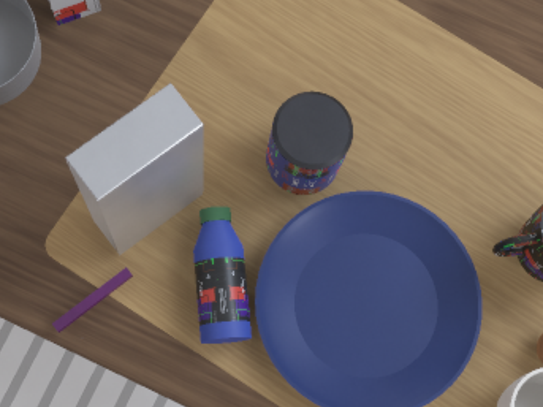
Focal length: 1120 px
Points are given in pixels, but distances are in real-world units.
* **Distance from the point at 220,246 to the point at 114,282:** 11.1 centimetres
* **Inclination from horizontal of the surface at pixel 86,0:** 90 degrees
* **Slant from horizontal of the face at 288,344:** 28 degrees
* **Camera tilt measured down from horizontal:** 77 degrees
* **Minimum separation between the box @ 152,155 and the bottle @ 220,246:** 1.6 centimetres
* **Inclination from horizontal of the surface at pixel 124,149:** 0 degrees
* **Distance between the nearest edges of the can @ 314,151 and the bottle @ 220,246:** 5.4 centimetres
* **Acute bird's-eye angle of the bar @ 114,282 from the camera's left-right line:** 39 degrees
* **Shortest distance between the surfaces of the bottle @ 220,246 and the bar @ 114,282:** 6.1 centimetres
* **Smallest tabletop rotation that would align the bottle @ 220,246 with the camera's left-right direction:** 84 degrees
